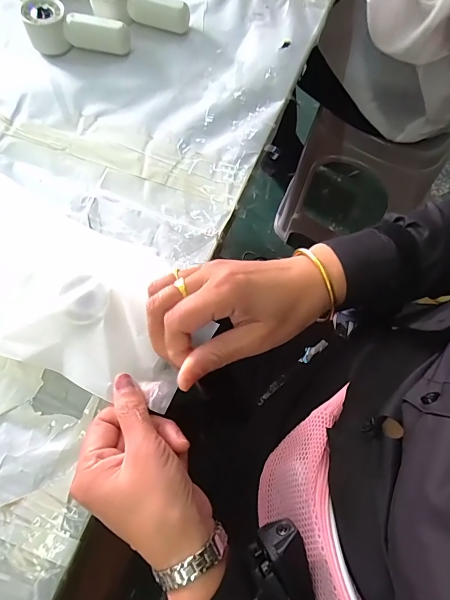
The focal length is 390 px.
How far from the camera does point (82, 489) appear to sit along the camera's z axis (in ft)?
0.849

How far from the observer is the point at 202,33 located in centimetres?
46.6

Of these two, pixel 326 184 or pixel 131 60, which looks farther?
pixel 326 184

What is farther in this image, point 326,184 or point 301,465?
point 326,184

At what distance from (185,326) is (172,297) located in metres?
0.025

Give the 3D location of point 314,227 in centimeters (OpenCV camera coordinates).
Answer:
(24.8, -19.8, 106.5)

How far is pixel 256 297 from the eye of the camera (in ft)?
0.871

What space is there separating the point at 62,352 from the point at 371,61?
645mm

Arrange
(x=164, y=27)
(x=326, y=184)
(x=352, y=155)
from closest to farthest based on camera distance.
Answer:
(x=164, y=27), (x=352, y=155), (x=326, y=184)

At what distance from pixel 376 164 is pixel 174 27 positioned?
494 mm

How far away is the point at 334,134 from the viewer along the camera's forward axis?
803mm

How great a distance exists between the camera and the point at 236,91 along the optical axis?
429 millimetres

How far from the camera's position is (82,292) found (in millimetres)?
325

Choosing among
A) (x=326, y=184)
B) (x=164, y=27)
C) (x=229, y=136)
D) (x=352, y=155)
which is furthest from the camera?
(x=326, y=184)

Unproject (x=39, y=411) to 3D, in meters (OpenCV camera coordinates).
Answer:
(-0.154, 0.094, 0.328)

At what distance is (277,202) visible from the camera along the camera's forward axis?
1.256m

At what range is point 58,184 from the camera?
404 millimetres

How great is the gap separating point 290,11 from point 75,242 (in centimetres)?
37.5

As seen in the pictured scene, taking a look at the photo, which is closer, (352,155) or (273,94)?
(273,94)

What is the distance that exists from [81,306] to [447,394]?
26.9 centimetres

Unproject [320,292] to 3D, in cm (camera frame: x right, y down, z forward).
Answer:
(7.2, -0.6, 28.9)

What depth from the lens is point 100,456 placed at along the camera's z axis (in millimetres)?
271

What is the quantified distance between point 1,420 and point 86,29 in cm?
40.9
